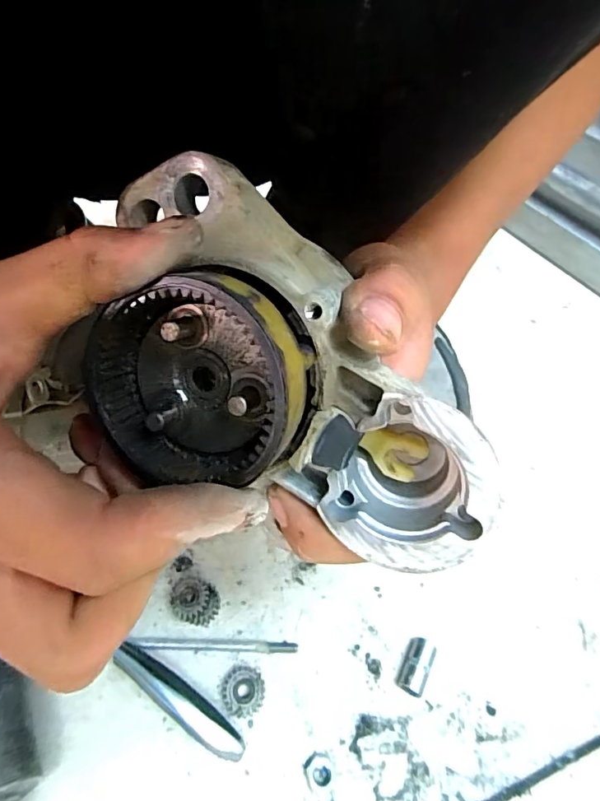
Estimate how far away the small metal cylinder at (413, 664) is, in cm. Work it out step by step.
Edges: (424, 638), (406, 693)
Real span ≈ 3.0 cm
Apparent span = √((424 − 406)² + (693 − 638)²) = 58 px
Focal length ≈ 500 px
Distance from the camera = focal length × real span ÷ apparent span = 500 × 3.0 ÷ 58 = 25.9 cm
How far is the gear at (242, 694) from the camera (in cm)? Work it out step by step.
Edges: (242, 664), (242, 718)
Real span ≈ 2.7 cm
Apparent span = 718 − 664 = 54 px
Distance from the camera = focal length × real span ÷ apparent span = 500 × 2.7 ÷ 54 = 25.0 cm
